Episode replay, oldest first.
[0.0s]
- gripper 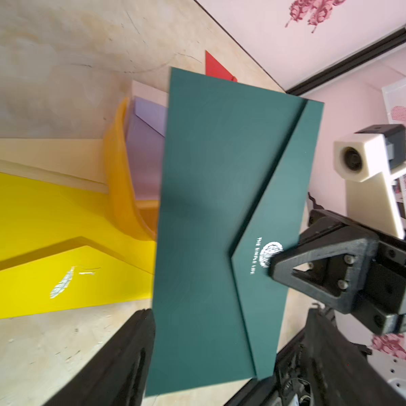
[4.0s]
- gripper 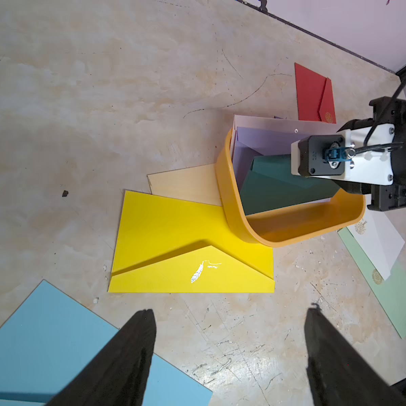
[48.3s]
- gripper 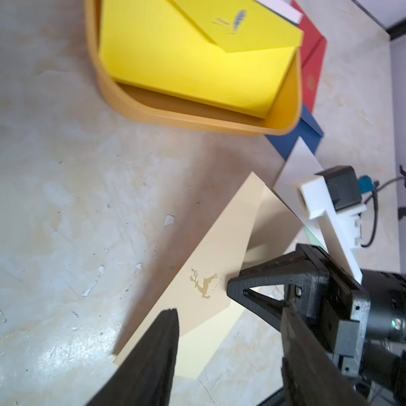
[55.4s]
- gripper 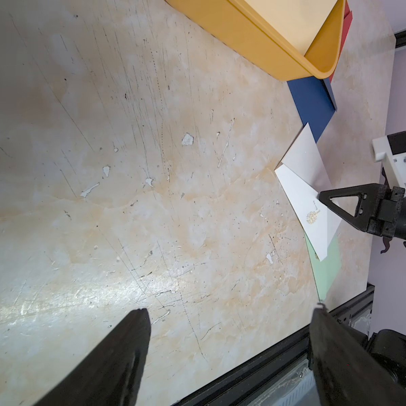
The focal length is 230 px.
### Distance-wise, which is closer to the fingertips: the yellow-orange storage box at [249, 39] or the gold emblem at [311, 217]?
yellow-orange storage box

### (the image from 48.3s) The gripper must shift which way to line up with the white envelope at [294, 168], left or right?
right

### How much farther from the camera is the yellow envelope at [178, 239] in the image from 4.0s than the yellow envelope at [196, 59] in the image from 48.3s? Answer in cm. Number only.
5.5

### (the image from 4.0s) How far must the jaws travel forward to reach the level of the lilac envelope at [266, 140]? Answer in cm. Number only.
24.3

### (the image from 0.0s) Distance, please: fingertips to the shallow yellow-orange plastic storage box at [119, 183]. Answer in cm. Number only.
18.0

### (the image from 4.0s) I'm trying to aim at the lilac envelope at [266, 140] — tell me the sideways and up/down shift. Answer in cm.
5.7 right, 1.1 up

